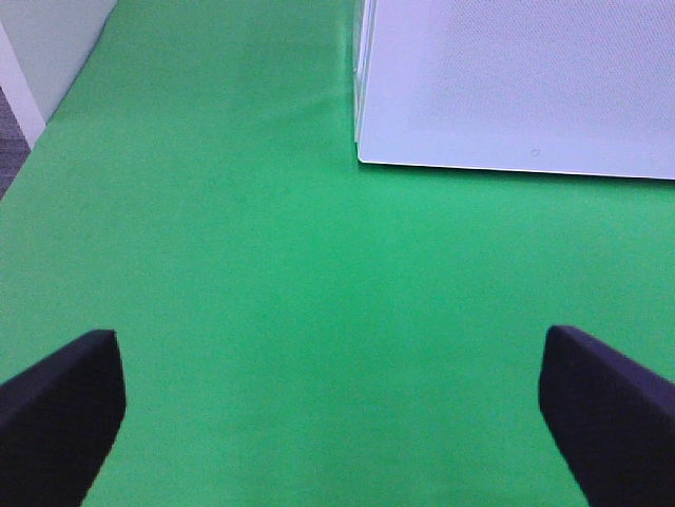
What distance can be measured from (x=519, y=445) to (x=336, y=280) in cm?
18.3

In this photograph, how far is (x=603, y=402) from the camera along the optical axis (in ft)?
0.321

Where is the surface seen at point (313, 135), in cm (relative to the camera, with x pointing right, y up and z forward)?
(-2.4, 10.4, 57.3)

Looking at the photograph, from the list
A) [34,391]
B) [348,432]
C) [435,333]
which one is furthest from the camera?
[435,333]

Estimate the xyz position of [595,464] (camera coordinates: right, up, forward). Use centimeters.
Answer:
(5.1, -4.5, 10.2)

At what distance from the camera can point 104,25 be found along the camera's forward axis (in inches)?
28.15

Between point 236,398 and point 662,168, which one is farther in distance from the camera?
point 662,168

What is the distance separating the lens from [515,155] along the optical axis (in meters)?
0.519

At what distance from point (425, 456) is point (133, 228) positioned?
1.031 feet

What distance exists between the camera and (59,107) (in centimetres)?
59.3

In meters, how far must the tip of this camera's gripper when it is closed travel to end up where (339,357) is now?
0.283

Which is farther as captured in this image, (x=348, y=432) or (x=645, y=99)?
(x=645, y=99)

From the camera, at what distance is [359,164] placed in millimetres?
544

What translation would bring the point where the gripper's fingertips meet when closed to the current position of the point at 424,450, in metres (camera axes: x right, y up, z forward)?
(0.060, -0.116, 0.231)

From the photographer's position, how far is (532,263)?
18.20 inches

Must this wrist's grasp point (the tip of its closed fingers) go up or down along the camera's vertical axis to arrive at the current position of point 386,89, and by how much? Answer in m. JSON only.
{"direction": "up", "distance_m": 0.159}

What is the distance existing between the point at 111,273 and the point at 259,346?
14.8cm

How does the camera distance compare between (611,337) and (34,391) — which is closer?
(34,391)

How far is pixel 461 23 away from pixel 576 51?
10.2 cm

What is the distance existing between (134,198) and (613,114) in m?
0.454

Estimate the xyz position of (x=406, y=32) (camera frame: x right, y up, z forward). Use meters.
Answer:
(0.058, 0.163, 0.430)

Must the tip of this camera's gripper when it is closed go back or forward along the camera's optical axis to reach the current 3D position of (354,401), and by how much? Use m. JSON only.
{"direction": "forward", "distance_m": 0.252}

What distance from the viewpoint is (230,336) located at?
1.329 ft

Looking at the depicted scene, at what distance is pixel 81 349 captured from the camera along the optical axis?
4.09 inches

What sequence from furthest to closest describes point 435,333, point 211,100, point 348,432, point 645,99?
1. point 211,100
2. point 645,99
3. point 435,333
4. point 348,432

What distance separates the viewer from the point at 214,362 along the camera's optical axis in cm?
39.0

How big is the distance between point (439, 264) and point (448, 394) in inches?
4.71
